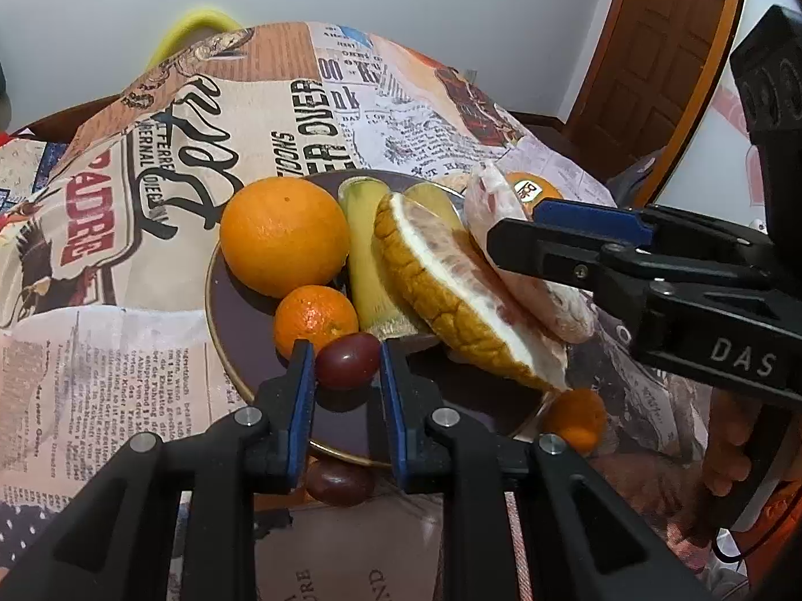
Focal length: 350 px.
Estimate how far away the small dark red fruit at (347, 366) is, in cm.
12.7
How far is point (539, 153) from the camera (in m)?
0.367
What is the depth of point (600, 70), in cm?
149.6
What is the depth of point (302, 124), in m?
0.345
